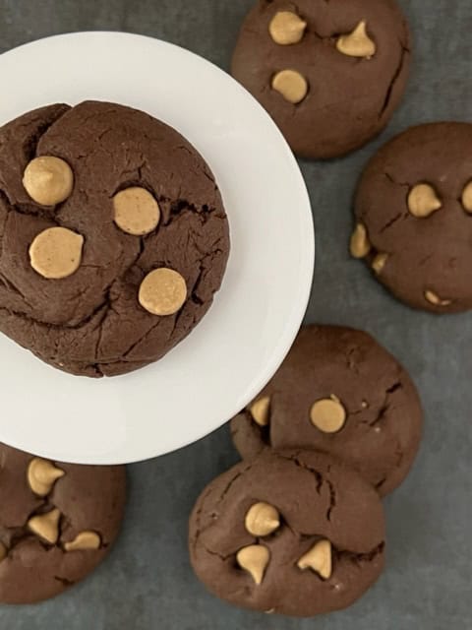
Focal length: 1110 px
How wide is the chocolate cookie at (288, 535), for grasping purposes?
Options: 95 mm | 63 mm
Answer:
63 mm
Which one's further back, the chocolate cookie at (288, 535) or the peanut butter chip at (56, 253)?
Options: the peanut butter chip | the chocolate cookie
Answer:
the chocolate cookie
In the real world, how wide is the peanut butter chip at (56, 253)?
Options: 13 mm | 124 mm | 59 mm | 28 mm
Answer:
13 mm
